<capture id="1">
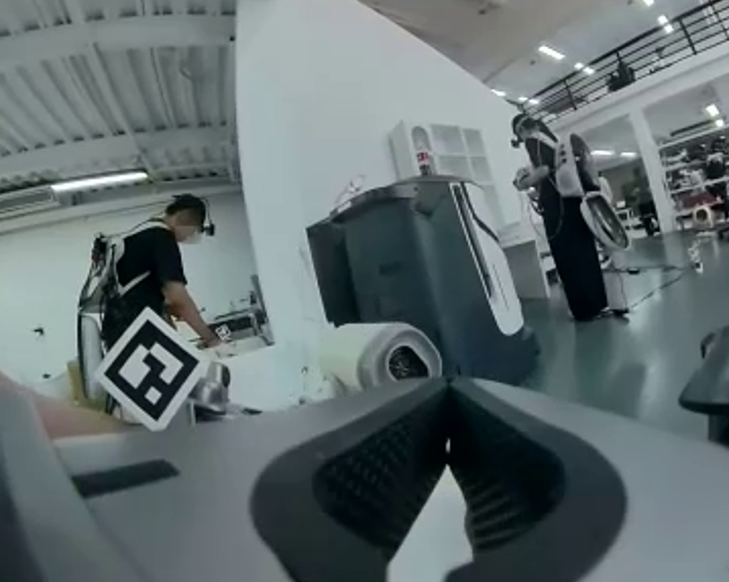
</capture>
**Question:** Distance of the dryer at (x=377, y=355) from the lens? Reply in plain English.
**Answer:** Maybe 0.24 m.

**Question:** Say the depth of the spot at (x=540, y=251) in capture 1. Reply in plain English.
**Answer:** The camera is 2.62 m from the spot at (x=540, y=251) in capture 1.

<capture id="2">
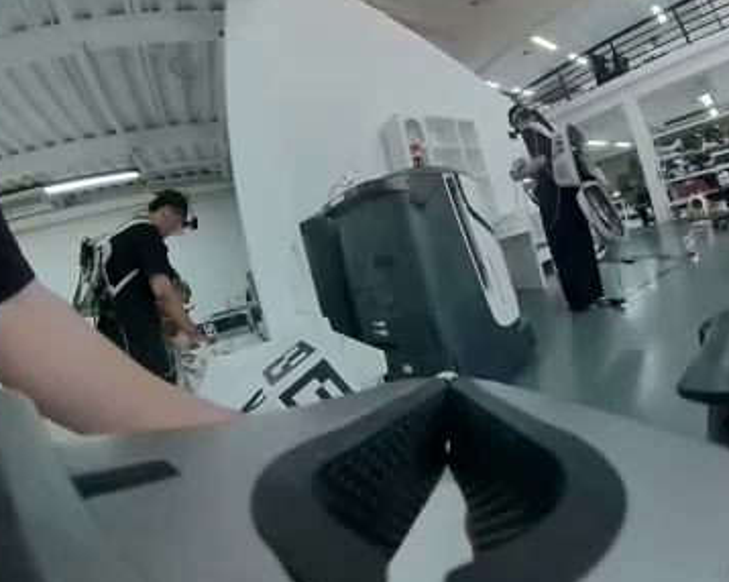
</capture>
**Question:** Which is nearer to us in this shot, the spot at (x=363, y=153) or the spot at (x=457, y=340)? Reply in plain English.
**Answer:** Going with the spot at (x=457, y=340).

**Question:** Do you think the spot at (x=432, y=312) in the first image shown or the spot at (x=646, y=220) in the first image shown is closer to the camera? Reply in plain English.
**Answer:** the spot at (x=432, y=312) in the first image shown

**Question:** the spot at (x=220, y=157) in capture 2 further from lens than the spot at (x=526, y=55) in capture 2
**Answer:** No

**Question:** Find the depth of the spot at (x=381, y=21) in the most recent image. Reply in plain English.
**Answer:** Roughly 2.57 m.

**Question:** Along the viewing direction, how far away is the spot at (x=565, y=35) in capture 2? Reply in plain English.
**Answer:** I'd estimate 4.67 m.

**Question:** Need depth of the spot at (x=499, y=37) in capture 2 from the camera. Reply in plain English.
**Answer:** The spot at (x=499, y=37) in capture 2 sits about 5.03 m away.

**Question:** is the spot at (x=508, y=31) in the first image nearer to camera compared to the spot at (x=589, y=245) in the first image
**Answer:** No

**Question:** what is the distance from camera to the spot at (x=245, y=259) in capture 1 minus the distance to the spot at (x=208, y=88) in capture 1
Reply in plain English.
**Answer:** The spot at (x=245, y=259) in capture 1 sits 1.87 m further back.

